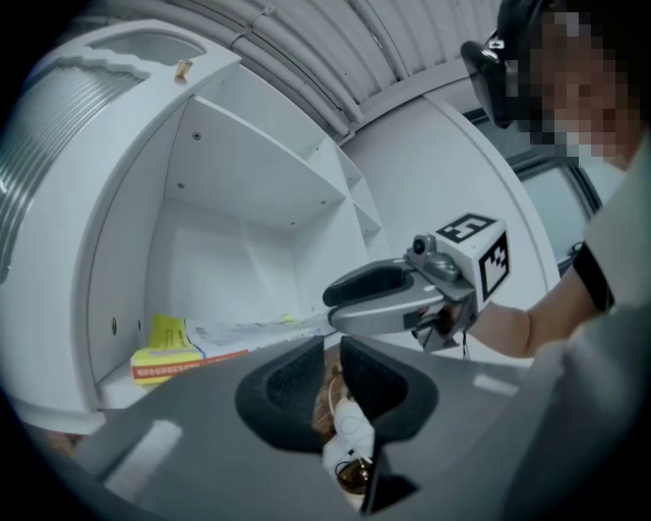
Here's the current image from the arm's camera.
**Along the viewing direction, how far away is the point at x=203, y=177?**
About 232 mm.

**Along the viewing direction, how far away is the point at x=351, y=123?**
About 1055 mm.

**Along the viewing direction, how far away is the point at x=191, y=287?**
About 251 mm.

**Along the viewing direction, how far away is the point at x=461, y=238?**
About 115 mm.

